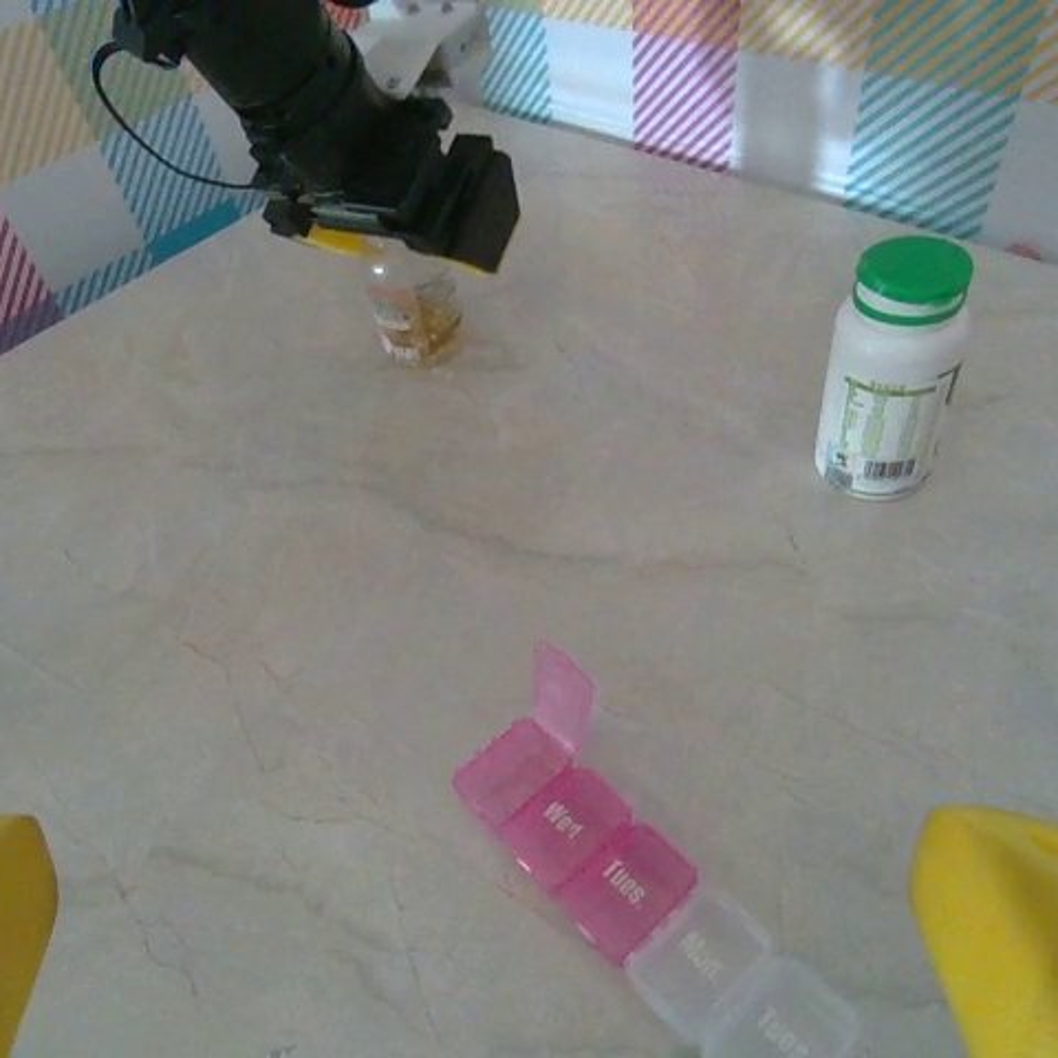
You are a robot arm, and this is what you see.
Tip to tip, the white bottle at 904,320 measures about 11.0 cm.
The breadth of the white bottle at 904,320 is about 4.8 cm.
